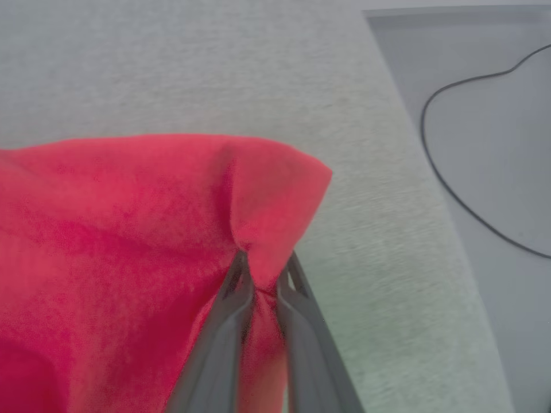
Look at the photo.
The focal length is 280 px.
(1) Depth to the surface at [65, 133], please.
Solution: 16 cm
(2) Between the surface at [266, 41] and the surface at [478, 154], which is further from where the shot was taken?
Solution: The surface at [478, 154]
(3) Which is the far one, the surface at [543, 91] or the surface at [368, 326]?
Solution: The surface at [543, 91]
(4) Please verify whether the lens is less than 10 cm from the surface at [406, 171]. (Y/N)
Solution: N
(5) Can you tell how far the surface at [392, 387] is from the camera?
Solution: 14 cm
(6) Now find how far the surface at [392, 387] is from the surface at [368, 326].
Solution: 3 cm
